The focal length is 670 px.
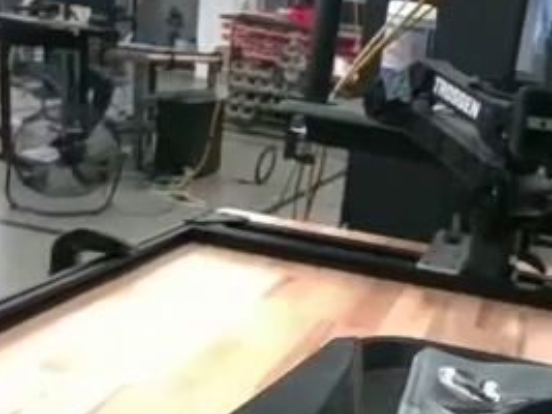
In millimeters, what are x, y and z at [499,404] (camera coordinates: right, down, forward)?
(154, 138, 441)

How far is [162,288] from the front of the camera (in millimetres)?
669

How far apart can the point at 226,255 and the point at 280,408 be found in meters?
0.691

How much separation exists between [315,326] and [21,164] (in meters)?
4.058

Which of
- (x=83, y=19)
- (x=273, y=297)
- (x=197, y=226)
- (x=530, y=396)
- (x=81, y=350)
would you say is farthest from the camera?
(x=83, y=19)

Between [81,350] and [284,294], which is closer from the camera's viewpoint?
[81,350]

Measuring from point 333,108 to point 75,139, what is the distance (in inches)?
135.37

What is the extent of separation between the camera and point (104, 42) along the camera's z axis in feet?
14.707

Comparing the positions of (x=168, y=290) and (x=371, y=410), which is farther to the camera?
(x=168, y=290)

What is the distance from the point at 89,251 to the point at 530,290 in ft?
1.598

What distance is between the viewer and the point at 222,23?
515.2 cm

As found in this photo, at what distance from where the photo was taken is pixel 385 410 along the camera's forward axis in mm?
465

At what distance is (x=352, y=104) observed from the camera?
1.342m

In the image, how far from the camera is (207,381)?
492 millimetres

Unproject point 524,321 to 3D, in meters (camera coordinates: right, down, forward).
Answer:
(0.267, 0.124, 0.688)

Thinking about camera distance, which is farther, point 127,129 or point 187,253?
point 127,129

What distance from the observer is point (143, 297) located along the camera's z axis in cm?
64.4

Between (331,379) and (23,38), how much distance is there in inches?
176.67

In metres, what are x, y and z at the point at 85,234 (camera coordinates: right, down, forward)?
(-0.189, 0.030, 0.746)

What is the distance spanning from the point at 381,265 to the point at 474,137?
18.8 centimetres

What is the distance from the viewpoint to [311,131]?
130.3cm

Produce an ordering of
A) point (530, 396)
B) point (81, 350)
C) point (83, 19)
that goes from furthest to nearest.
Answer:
point (83, 19), point (81, 350), point (530, 396)

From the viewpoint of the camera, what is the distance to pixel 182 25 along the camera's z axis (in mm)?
5172
